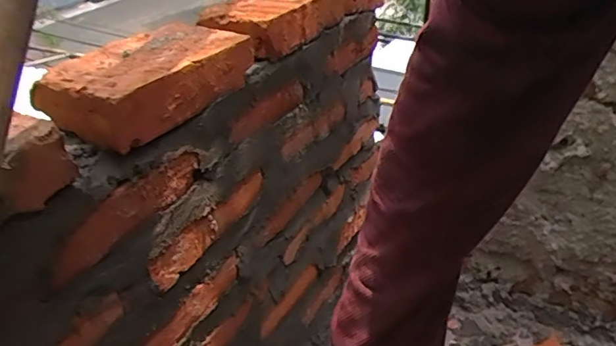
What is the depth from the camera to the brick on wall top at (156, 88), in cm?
47.5
